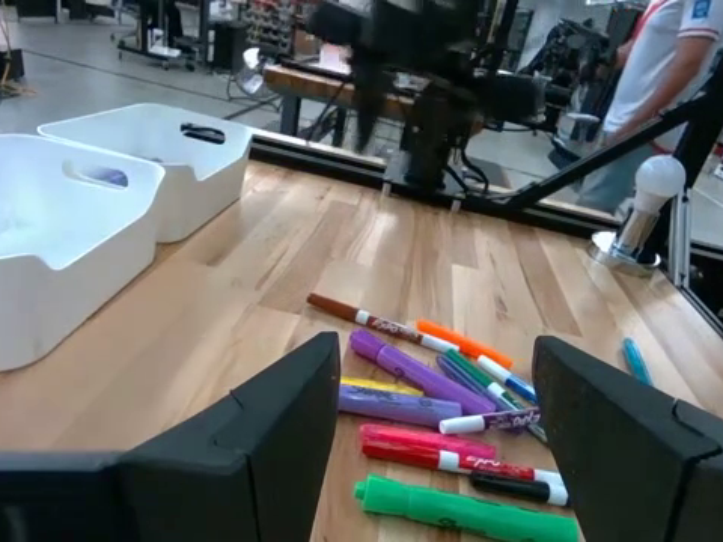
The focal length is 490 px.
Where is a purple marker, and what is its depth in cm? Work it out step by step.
Position in the image: (440, 389)
Edges: (349, 336), (486, 413)
Apparent size = √((486 - 349)² + (413 - 336)²) = 157 px
True size ≈ 11.6 cm
Depth = focal length × true size / apparent size = 490 × 11.6 / 157 = 36.2 cm
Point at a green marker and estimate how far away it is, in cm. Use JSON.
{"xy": [434, 509], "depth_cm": 25.5}
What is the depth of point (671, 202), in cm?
66.7
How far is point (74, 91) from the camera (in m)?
3.730
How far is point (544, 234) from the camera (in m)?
0.733
